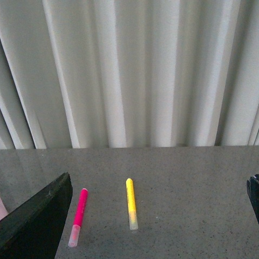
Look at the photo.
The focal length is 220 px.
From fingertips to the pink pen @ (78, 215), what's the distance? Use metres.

0.379

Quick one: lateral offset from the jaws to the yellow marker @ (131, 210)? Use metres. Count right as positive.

-0.026

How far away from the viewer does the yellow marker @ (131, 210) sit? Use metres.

0.439

